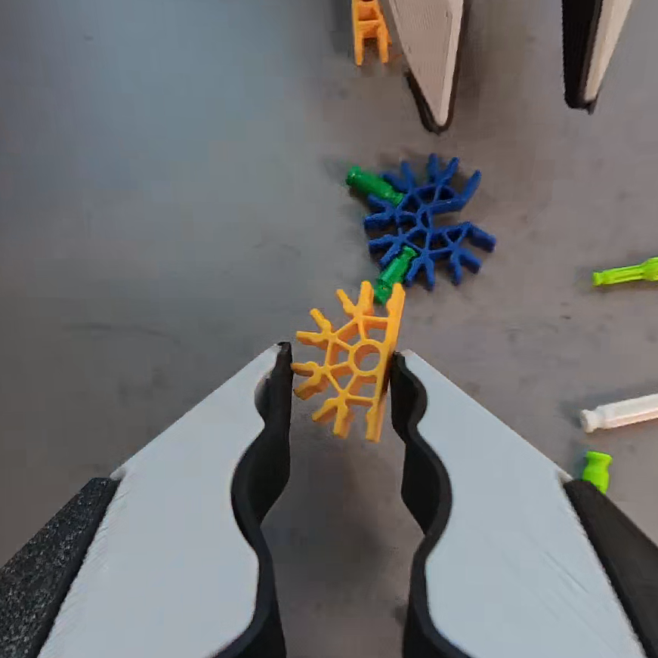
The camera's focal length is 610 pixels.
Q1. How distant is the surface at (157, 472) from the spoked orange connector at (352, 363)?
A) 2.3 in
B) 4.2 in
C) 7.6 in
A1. A

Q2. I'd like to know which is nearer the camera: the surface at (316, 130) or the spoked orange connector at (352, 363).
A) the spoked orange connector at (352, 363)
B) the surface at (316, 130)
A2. A

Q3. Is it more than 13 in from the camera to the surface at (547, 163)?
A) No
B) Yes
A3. A

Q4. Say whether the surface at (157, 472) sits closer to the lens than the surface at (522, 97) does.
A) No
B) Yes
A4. B

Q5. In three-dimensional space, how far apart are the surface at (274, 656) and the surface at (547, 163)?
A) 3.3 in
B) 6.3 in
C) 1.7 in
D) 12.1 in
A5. B

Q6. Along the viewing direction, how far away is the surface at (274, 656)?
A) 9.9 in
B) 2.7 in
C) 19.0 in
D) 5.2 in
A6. B

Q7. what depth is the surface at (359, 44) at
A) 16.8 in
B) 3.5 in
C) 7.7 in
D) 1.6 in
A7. C

